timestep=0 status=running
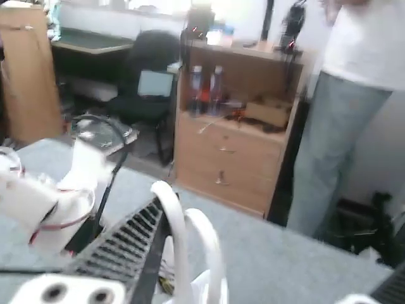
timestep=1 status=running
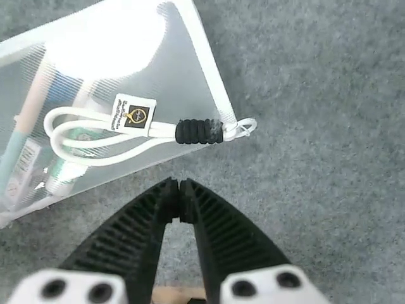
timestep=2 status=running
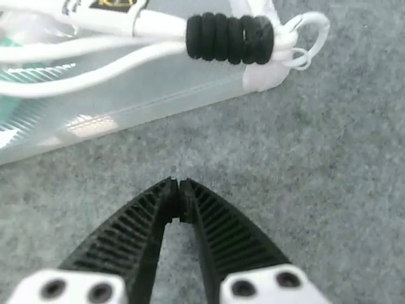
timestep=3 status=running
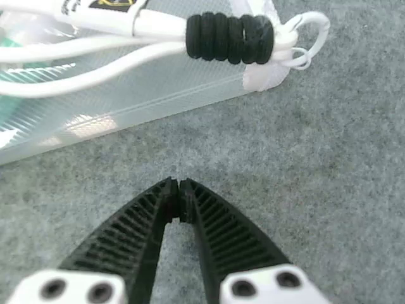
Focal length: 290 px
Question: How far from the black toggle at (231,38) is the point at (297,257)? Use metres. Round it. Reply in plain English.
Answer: The distance is about 0.1 metres.

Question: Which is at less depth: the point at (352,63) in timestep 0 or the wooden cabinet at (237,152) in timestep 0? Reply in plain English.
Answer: It looks like the point at (352,63) in timestep 0 is nearer.

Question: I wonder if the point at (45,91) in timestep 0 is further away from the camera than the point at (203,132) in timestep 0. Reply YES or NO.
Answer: YES.

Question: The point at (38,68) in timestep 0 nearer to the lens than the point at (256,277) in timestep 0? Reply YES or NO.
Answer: NO.

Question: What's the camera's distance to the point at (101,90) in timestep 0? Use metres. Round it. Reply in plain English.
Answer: Roughly 2.4 metres.

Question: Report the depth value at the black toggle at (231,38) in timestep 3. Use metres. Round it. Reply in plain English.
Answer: Approximately 0.1 metres.

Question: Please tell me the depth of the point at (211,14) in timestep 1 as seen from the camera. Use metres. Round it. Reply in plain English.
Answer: Roughly 0.2 metres.

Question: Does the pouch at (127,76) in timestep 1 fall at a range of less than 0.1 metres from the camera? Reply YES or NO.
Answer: NO.

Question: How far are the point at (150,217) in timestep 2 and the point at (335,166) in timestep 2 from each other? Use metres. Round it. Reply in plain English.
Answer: Approximately 0.1 metres.

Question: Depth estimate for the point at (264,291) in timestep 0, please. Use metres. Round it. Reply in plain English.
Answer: Maybe 0.4 metres.

